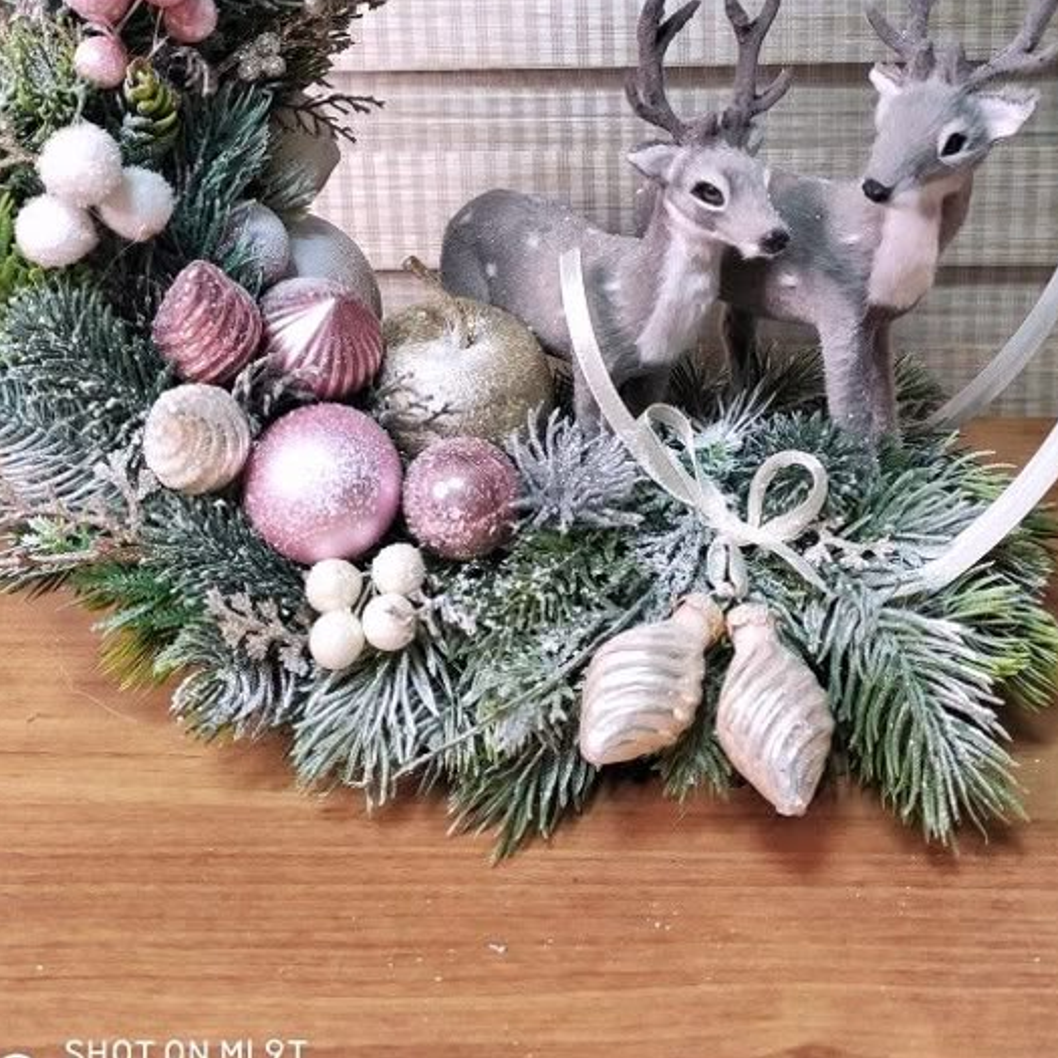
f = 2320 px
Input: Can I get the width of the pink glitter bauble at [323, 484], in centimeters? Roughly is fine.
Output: Best guess: 4cm.
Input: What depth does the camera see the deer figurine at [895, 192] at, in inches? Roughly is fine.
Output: 25in or so.
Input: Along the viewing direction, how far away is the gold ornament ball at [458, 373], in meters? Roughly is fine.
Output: The camera is 0.65m from the gold ornament ball at [458, 373].
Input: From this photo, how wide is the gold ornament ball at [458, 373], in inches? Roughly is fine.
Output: Maybe 2in.
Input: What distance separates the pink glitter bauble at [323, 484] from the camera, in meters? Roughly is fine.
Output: Close to 0.61m.
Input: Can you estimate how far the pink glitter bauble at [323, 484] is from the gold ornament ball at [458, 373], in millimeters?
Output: About 60mm, straight-line.
